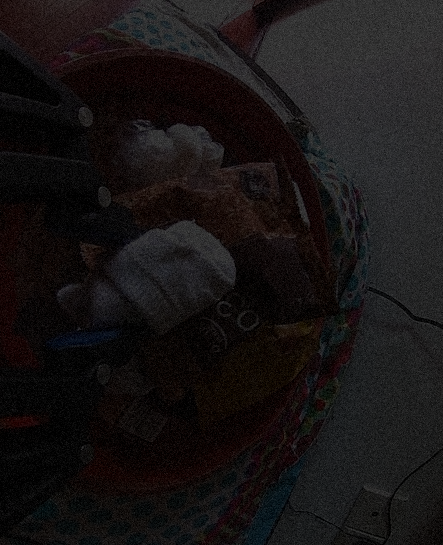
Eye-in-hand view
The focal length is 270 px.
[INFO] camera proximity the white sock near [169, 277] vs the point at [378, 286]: the white sock near [169, 277]
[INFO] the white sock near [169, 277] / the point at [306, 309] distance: 9.1 cm
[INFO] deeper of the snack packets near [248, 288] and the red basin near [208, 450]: the red basin
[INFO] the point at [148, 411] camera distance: 14.8 cm
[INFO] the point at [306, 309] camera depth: 15.2 cm
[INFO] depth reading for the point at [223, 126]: 22.1 cm
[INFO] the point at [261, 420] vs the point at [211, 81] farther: the point at [261, 420]
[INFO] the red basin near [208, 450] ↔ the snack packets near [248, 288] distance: 15.6 cm
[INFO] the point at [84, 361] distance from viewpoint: 7.2 cm
